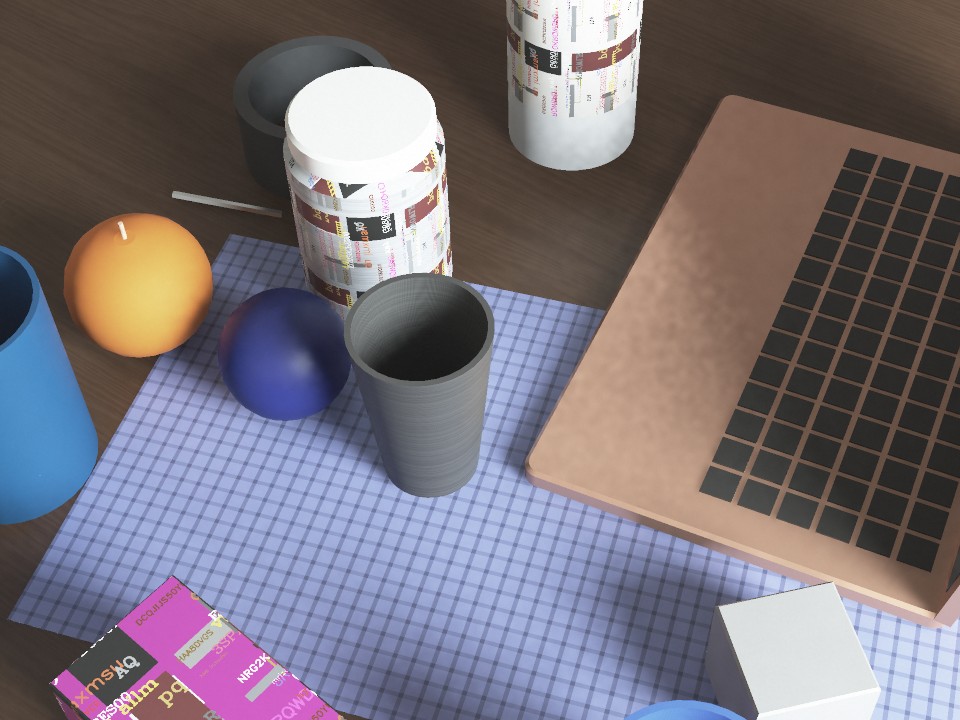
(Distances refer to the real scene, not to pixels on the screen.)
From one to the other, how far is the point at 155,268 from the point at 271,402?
0.093m

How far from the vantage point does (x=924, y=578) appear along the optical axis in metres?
0.663

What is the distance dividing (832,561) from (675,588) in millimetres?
73

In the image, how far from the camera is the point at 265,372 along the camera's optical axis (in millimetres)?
700

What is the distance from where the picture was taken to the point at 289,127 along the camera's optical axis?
711mm

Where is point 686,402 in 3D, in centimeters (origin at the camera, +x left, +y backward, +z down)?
(-10.3, -73.2, 2.1)

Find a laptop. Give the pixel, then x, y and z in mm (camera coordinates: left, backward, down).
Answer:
(785, 364), at (-156, -745, 2)

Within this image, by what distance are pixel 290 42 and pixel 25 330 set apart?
0.990 feet

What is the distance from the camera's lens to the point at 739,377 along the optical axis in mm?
741

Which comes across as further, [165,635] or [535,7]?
[535,7]

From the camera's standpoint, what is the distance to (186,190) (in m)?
0.860

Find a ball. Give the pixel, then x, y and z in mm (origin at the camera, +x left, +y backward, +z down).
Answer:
(284, 354), at (93, -699, -3)

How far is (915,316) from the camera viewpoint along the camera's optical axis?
0.764 meters

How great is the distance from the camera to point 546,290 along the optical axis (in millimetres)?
800

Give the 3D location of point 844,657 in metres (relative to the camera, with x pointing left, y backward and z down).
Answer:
(-0.148, -0.594, 0.121)

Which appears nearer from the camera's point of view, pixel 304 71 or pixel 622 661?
pixel 622 661

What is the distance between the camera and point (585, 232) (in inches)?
32.60

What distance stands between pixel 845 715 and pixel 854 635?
0.032 m

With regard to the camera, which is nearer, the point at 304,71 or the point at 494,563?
the point at 494,563
